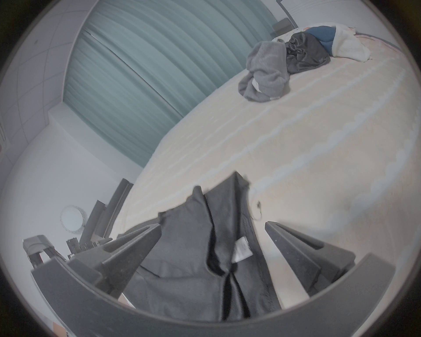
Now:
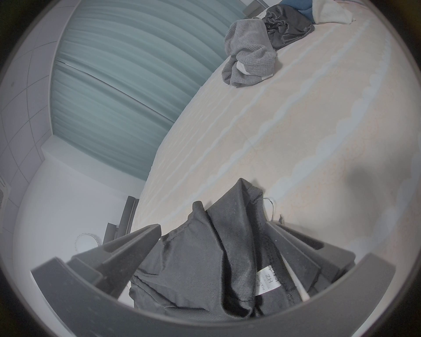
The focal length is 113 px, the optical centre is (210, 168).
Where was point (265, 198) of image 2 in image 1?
[250, 188]
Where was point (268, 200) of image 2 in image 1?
[251, 190]
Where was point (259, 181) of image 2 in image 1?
[248, 177]
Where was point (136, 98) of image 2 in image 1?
[151, 85]
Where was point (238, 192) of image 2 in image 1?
[231, 181]
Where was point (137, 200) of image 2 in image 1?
[130, 184]
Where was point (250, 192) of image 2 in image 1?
[240, 182]
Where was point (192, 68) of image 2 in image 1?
[211, 69]
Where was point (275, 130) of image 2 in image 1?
[268, 143]
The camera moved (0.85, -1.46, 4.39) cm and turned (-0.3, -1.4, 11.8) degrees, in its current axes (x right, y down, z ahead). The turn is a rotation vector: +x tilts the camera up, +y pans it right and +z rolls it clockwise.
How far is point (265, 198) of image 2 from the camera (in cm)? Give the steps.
Match in image 1: (250, 188)
Lens distortion: too large to triangulate
Estimated depth ≈ 10.3 cm
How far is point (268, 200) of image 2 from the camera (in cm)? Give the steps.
Match in image 1: (251, 190)
Lens distortion: too large to triangulate
Estimated depth ≈ 10.0 cm
